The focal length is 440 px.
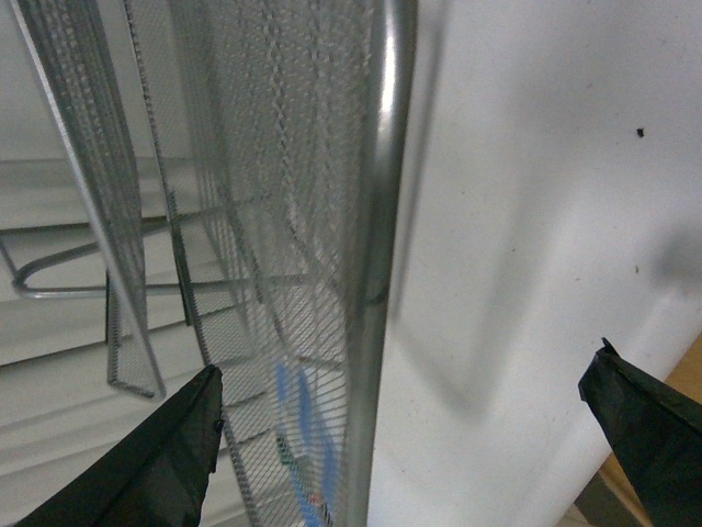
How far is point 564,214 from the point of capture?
15.6cm

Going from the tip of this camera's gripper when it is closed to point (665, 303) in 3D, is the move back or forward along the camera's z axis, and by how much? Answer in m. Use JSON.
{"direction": "forward", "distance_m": 0.029}

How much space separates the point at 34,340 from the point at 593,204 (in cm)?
62.3

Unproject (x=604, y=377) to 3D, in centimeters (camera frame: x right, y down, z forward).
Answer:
(5.6, 2.4, 9.5)

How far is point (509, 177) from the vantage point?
17.8 cm

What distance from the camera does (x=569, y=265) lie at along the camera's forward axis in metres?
0.16

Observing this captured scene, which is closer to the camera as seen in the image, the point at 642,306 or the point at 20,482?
the point at 642,306

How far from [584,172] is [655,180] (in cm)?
2.4

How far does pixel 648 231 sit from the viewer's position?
12.8 centimetres

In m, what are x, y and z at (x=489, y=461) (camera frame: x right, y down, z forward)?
(0.074, 0.103, 0.233)

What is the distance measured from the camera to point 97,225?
0.18 m

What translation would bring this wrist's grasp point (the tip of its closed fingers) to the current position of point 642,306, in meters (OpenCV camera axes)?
(0.083, -0.011, 0.035)

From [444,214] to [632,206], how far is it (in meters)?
0.10

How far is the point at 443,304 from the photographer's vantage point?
24.4cm

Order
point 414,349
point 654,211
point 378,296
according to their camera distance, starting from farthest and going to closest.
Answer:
point 414,349 > point 654,211 > point 378,296

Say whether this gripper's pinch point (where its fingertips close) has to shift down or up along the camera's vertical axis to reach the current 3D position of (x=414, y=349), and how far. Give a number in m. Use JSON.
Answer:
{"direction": "down", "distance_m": 0.031}

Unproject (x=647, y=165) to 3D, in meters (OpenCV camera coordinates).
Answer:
(0.086, -0.030, 0.125)

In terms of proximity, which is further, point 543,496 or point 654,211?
point 543,496

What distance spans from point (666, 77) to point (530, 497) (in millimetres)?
185

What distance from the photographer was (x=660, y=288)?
12.9cm

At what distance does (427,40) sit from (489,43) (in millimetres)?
47

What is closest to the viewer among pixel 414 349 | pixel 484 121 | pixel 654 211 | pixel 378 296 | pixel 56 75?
pixel 378 296

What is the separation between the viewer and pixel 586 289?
6.03 inches

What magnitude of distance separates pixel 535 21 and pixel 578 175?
57mm

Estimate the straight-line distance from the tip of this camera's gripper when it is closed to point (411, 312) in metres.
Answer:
0.18

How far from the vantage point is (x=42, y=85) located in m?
0.14

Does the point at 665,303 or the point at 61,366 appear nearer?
the point at 665,303
